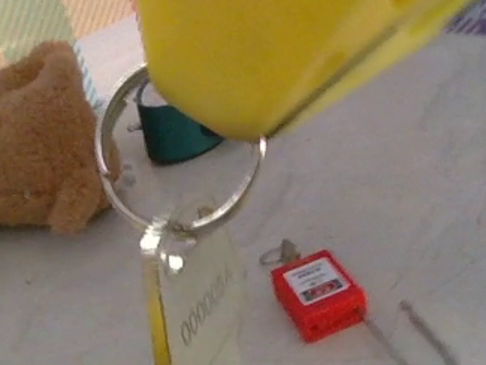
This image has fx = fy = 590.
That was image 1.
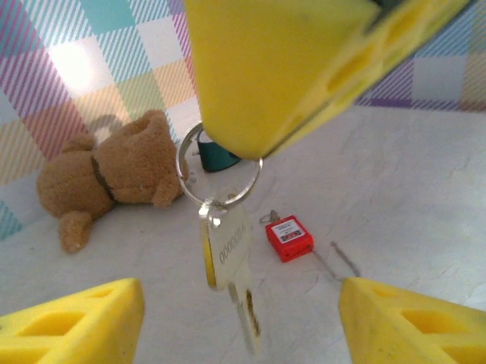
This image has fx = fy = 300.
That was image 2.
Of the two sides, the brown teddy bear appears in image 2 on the left.
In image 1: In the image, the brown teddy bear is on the left.
